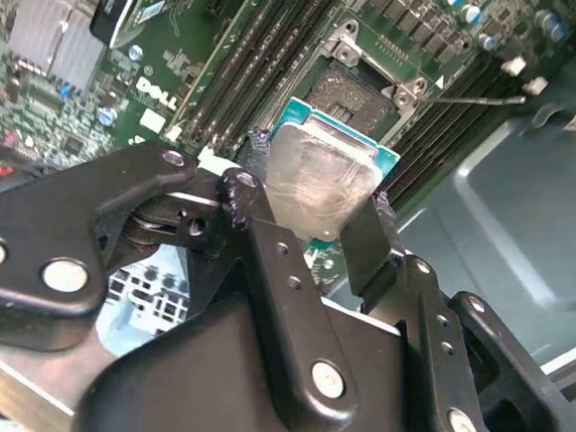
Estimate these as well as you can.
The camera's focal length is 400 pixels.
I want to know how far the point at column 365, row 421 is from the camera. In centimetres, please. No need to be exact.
7 cm
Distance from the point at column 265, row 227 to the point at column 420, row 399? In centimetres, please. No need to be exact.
5 cm
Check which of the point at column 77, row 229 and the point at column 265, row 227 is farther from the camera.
The point at column 265, row 227
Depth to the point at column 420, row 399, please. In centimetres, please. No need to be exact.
7 cm
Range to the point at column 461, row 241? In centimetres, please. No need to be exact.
24 cm
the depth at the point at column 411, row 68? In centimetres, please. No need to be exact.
24 cm
